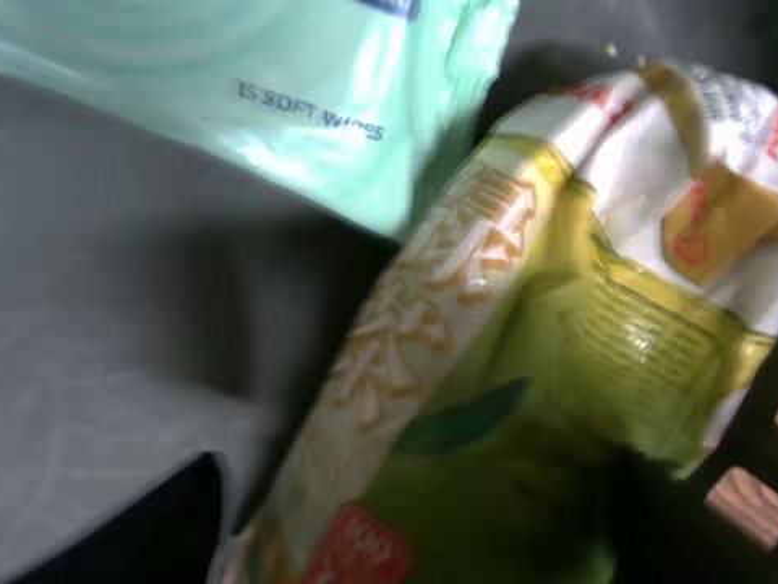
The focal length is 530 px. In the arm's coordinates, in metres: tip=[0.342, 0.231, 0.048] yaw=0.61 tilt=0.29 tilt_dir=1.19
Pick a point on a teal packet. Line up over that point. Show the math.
Teal packet: pixel (234, 59)
Where the gripper would land: (402, 480)
Gap right in the image ≈ -0.024 m
Gap up in the image ≈ 0.072 m
Image right, in the arm's axes = (cos(yaw), sin(yaw)) = (cos(0.61), sin(0.61)) = (0.820, 0.573)
Image up, in the arm's axes = (-sin(yaw), cos(yaw)) = (-0.573, 0.820)
Move = gap right * image right + gap up * image up = -0.024 * (0.820, 0.573) + 0.072 * (-0.573, 0.820) = (-0.061, 0.045) m
New position = tip + move = (0.342, 0.231) + (-0.061, 0.045) = (0.281, 0.276) m
Length of the move = sqrt((-0.061)^2 + 0.045^2) = 0.076 m
Lined up before the move (within 0.02 m)? 0.076 >= 0.02, so no
